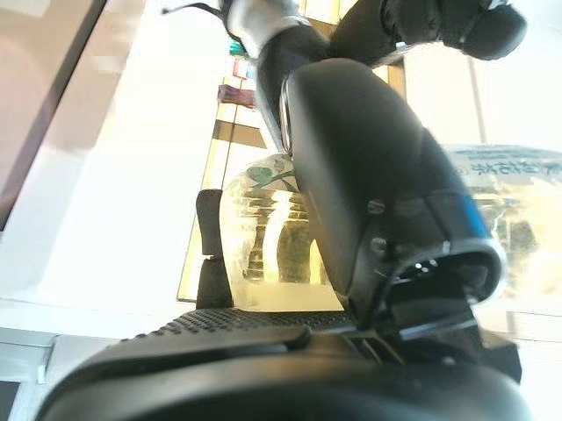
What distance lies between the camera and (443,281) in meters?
0.05

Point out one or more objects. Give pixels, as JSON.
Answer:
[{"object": "bottle", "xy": [262, 237]}]

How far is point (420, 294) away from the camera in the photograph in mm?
52

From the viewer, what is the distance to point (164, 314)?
0.20 meters
